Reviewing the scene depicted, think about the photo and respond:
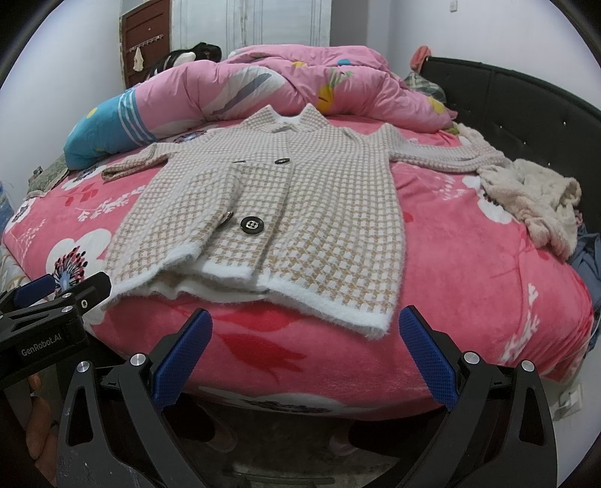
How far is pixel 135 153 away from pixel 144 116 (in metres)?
0.127

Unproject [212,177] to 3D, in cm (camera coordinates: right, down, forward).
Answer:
(-13.9, -10.2, 31.4)

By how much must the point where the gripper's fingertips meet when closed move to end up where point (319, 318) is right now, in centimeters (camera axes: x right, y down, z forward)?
(1.0, 2.8, 7.4)

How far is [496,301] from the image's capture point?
202 millimetres

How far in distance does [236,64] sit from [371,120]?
20.56 inches

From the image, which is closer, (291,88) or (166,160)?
(166,160)

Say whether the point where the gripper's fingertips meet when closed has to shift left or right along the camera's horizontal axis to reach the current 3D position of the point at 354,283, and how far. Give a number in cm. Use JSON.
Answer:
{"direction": "right", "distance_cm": 4.3}

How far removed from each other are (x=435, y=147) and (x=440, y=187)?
23.1 centimetres

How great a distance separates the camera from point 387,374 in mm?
183

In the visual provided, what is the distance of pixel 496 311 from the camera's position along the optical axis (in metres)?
0.194

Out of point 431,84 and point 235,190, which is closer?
point 235,190

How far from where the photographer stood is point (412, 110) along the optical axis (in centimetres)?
65.8

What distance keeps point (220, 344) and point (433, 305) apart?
21.2cm

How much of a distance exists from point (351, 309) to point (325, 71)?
0.770 m

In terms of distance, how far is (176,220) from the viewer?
0.832ft

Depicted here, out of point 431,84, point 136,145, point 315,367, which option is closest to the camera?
point 315,367

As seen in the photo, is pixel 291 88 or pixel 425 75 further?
pixel 425 75

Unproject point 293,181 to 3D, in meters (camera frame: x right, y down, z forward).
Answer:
(-0.020, -0.098, 0.340)

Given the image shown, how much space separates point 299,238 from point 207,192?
15.1 cm

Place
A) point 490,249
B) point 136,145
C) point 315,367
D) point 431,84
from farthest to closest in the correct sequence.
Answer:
point 431,84, point 136,145, point 490,249, point 315,367

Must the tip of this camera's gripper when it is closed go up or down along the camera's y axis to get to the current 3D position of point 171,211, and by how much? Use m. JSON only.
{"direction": "up", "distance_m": 0.083}

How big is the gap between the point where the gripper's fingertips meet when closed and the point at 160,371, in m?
0.086

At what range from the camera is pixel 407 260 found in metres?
0.250

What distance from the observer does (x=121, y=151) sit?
0.591 metres

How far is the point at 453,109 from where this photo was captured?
0.856 meters

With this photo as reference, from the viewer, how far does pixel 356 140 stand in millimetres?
492

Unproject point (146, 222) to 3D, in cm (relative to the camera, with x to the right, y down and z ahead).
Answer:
(-23.1, -3.5, 27.8)
